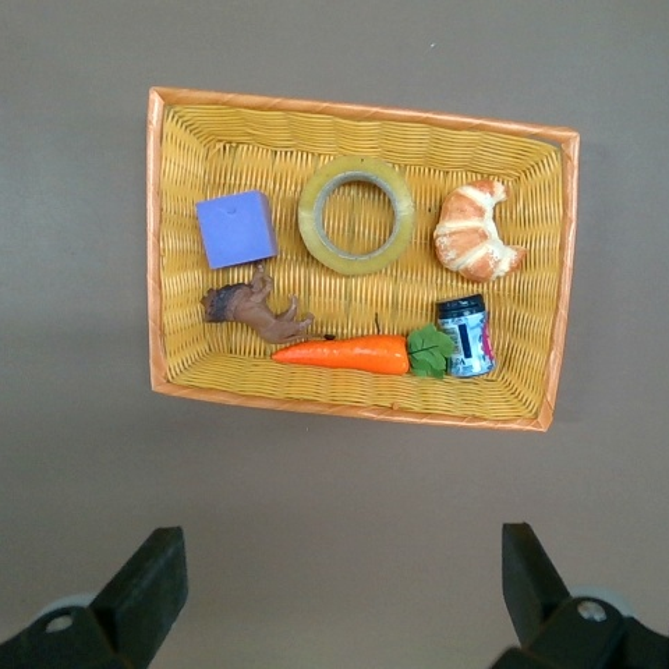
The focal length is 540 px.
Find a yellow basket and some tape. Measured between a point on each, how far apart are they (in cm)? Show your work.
Yellow basket: at (218, 145), depth: about 53.6 cm
Tape: at (347, 167), depth: about 50.3 cm
Offset across the image: about 13.6 cm
Depth offset = 53.6 - 50.3 = 3.3 cm
Distance = sqrt(offset across the image^2 + depth offset^2) = sqrt(13.6^2 + 3.3^2) = 14.0 cm
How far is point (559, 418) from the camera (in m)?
0.588
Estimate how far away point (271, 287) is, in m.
0.551
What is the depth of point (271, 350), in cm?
57.0
